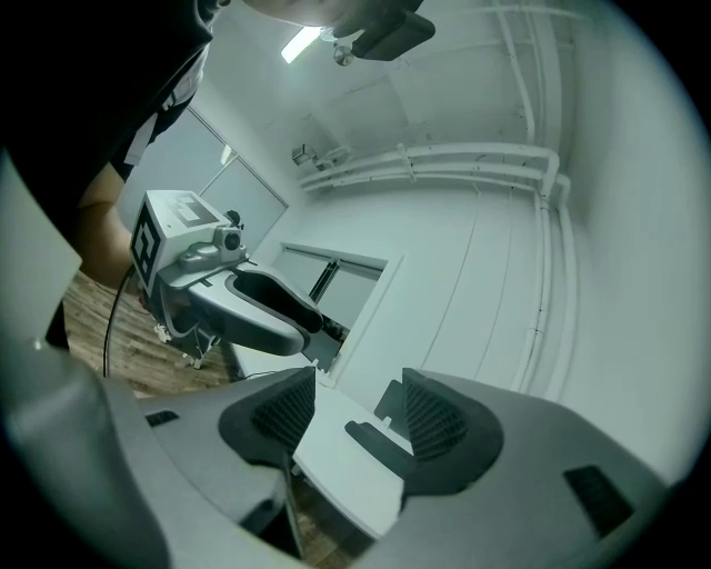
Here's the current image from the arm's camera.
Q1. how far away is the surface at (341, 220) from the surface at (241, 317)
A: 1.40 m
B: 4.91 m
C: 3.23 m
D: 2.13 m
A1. D

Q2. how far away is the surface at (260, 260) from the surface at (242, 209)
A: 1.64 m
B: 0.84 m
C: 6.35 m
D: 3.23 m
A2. B

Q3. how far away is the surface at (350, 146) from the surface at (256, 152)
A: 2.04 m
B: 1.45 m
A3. B

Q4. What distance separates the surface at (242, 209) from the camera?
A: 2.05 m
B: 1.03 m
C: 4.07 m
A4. A

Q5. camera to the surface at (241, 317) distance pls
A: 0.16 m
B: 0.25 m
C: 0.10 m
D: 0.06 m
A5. C

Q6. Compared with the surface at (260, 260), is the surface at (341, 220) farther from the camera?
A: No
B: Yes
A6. A

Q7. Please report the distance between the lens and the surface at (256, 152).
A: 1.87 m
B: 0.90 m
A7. A

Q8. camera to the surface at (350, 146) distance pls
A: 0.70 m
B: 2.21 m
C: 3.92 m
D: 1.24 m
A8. B

